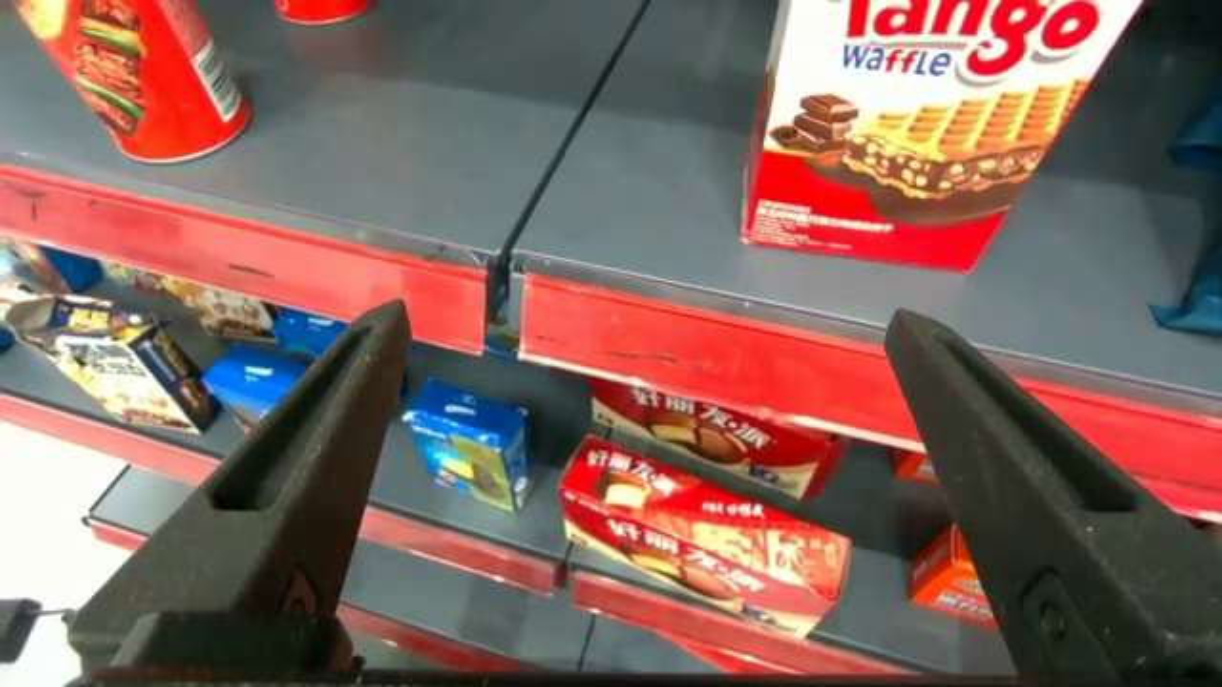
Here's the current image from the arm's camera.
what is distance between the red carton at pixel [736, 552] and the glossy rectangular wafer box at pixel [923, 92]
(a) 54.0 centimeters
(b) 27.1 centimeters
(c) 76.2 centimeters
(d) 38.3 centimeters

(d)

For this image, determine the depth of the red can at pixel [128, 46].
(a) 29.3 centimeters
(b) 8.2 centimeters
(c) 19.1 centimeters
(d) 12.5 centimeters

(a)

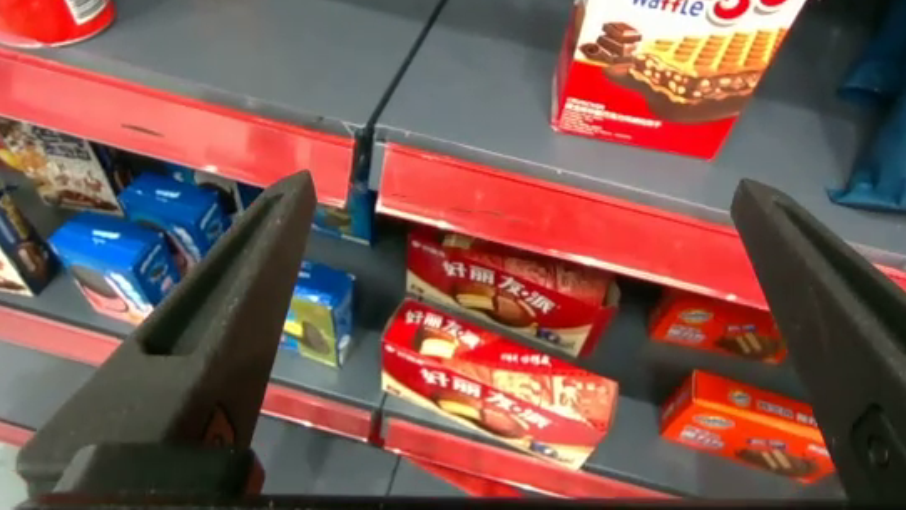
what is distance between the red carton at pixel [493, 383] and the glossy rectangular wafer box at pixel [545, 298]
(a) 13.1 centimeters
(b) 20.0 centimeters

(a)

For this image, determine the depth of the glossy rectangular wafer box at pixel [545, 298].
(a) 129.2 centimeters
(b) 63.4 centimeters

(b)

